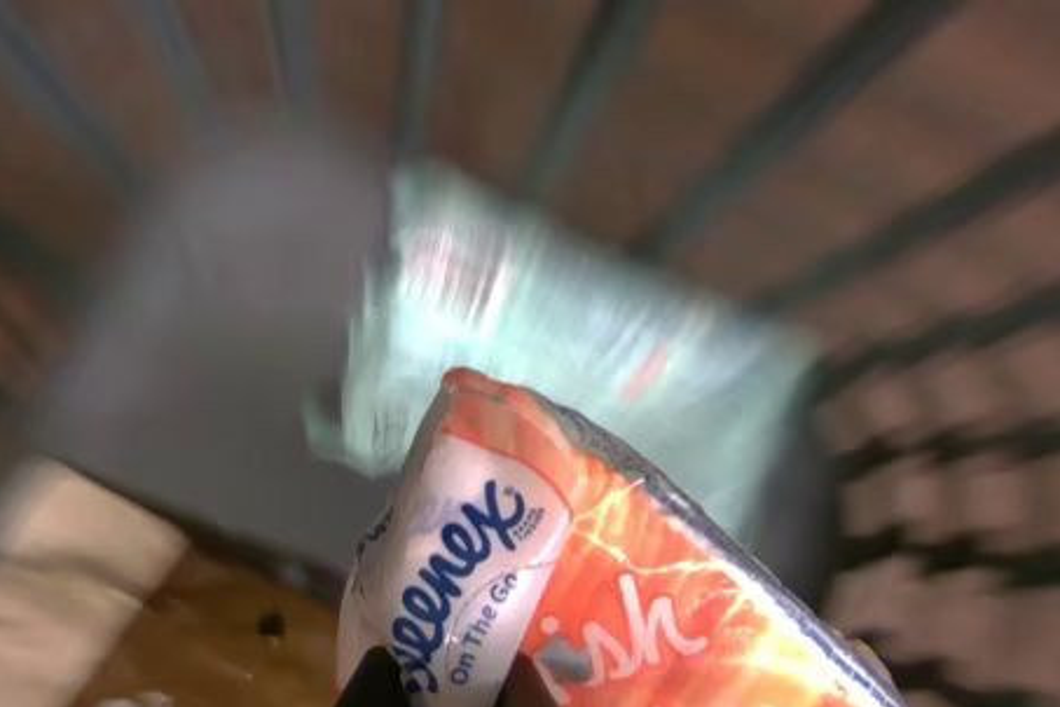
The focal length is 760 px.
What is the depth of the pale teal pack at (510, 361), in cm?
25.3
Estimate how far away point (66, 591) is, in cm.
22.9
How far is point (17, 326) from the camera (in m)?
0.21
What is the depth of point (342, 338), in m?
0.25
